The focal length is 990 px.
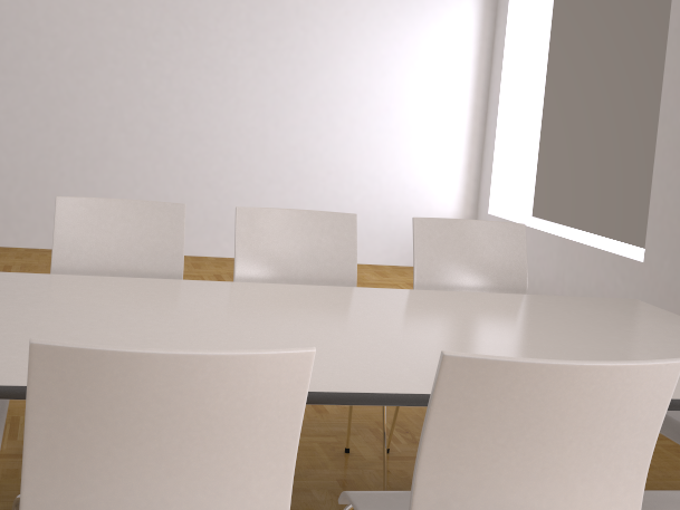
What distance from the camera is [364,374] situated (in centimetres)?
234

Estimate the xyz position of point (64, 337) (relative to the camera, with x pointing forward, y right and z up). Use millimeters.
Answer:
(2392, -670, -201)

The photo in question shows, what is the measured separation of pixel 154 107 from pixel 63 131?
2.45 feet

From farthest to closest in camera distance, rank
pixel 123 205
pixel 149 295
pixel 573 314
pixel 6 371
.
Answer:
1. pixel 123 205
2. pixel 573 314
3. pixel 149 295
4. pixel 6 371

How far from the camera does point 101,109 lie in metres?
7.71

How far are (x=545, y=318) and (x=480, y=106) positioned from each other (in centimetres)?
559

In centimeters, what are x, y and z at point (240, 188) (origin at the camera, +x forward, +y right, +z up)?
(812, -82, 55)

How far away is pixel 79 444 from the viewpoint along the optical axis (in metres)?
1.66

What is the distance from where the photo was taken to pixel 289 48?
8.03 meters

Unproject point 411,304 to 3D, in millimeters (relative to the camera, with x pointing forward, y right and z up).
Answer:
(3224, 227, -155)

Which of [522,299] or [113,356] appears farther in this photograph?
[522,299]

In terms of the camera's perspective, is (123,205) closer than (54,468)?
No

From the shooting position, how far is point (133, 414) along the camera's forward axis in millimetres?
1642

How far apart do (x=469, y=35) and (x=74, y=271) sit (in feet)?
18.6

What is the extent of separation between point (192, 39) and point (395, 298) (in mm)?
5078

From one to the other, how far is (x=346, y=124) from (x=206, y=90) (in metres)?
1.22

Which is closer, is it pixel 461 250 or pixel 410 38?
pixel 461 250

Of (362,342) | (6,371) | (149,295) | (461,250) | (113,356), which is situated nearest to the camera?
(113,356)

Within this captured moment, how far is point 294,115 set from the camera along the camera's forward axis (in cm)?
814

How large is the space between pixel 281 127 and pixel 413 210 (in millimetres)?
1364

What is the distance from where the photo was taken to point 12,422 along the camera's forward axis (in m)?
3.86

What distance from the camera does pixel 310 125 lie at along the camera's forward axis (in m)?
8.19

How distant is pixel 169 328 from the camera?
2.59 m
